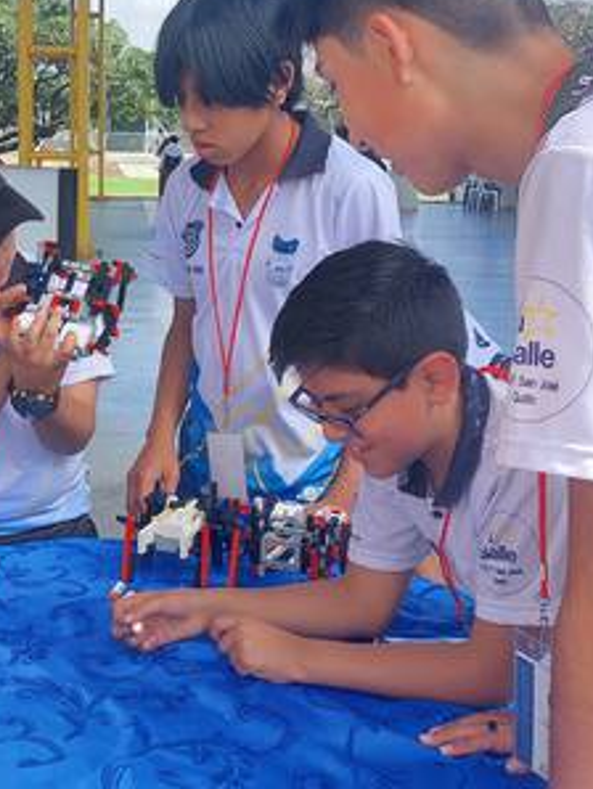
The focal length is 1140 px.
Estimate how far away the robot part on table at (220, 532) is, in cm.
180.3
